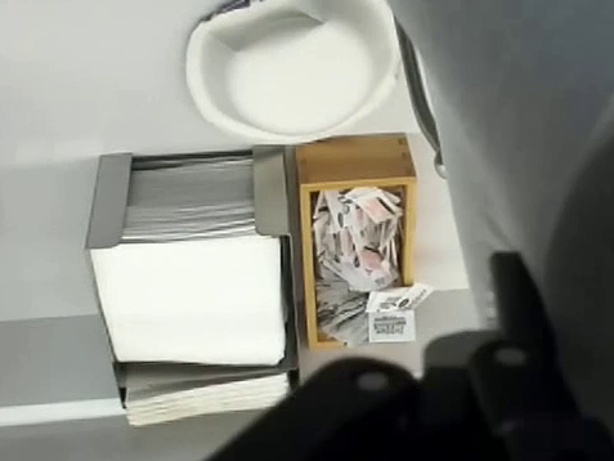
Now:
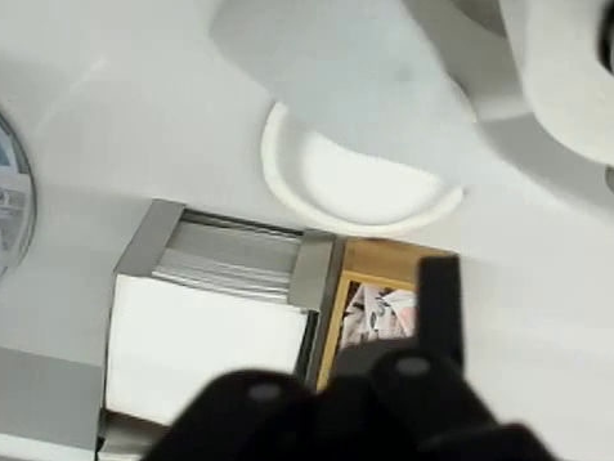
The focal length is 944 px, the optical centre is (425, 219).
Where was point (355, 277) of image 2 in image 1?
[314, 187]
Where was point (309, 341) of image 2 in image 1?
[288, 263]
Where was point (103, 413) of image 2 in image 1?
[117, 365]
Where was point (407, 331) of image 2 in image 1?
[375, 220]
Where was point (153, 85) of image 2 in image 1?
[63, 50]
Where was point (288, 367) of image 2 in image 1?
[275, 286]
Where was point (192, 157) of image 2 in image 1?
[124, 108]
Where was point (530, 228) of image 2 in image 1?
hidden
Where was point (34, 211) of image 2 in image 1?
out of view
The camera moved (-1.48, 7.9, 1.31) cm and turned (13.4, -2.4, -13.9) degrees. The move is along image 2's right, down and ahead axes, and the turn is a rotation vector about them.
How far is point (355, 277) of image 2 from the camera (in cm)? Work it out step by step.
Match in image 1: (314, 187)
Lens distortion: small
With the camera's turn undone = (314, 187) rotated by (-13.4, 2.4, 13.9) degrees = (336, 386)
Shift in y = 386 - 277 = 109 px
Pixels from centre = 386 - 219 = 167 px
Depth = (focal length * move down - pixels from centre * move ahead) / shift = (944 * 7.9 - 167 * 1.31) / 109 = (7457.6 - 218.77) / 109 = 7238.83 / 109 = 66.4 cm
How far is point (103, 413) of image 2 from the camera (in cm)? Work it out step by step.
Match in image 1: (117, 365)
Lens distortion: small
With the camera's turn undone = (117, 365) rotated by (-13.4, 2.4, 13.9) degrees = (90, 518)
Shift in y = 518 - 413 = 105 px
Pixels from centre = 518 - 219 = 299 px
Depth = (focal length * move down - pixels from centre * move ahead) / shift = (944 * 7.9 - 299 * 1.31) / 105 = (7457.6 - 391.69) / 105 = 7065.91 / 105 = 67.3 cm
